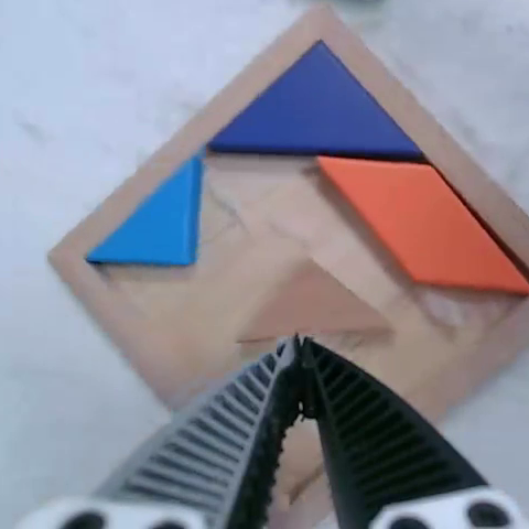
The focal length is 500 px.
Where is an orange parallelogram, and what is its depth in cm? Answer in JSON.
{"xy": [422, 219], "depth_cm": 14.7}
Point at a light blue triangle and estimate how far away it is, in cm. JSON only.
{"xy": [159, 226], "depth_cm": 15.7}
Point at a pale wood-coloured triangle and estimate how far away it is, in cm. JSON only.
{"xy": [313, 306], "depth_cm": 15.8}
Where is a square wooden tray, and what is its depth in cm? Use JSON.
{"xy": [185, 313], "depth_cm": 16.3}
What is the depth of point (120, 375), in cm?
16.5
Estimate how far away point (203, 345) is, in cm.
16.2
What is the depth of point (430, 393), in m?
0.152
